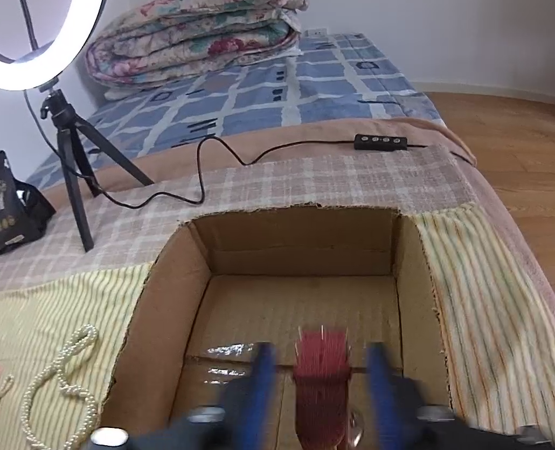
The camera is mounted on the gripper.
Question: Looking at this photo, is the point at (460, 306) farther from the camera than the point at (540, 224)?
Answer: No

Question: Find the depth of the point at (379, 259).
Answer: 0.237 meters

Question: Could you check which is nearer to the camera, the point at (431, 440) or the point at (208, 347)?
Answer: The point at (431, 440)

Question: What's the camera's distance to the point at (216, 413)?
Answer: 0.072 meters

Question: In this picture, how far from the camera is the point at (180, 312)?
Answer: 0.230 meters

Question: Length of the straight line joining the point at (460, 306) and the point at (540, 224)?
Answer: 0.724 meters

